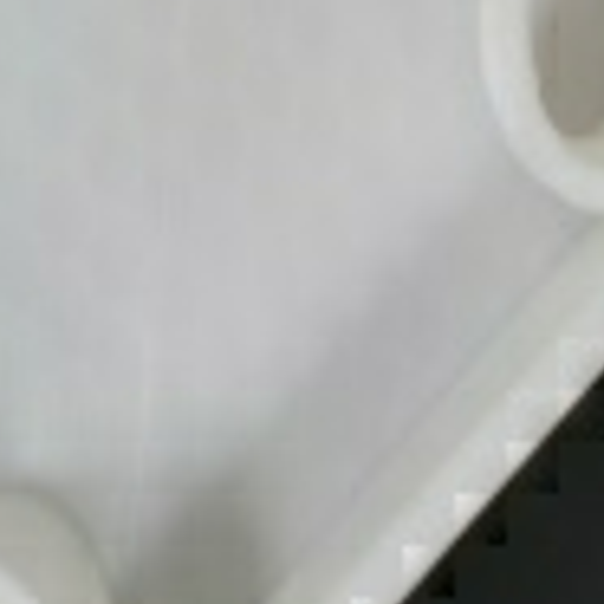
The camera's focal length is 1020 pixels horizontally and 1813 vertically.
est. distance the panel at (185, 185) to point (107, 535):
4cm
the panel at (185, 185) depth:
18cm
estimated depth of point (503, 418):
15cm
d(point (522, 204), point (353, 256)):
3cm
